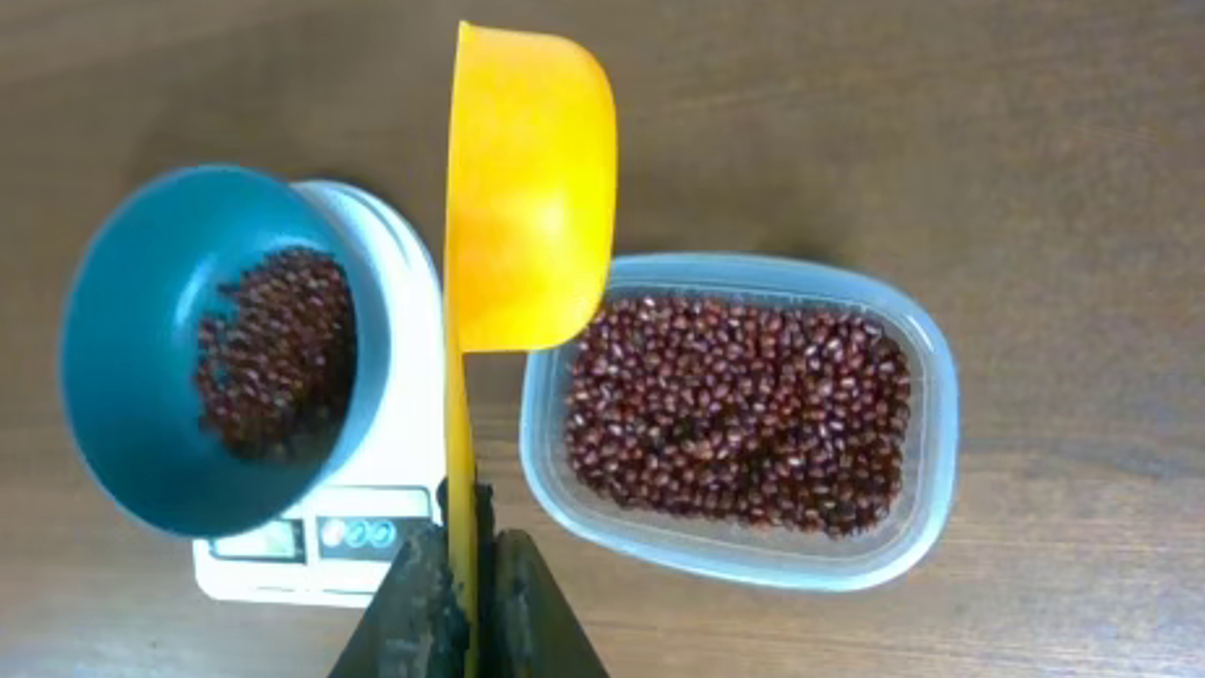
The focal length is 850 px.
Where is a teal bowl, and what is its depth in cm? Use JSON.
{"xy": [209, 217], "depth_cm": 42.8}
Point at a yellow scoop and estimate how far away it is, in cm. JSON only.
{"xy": [562, 212], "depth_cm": 12.6}
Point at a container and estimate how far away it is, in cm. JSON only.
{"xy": [736, 551], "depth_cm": 32.0}
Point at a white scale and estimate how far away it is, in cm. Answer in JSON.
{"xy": [314, 559], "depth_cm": 44.2}
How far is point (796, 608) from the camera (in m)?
0.373
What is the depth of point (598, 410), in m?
0.369
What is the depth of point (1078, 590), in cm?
33.8
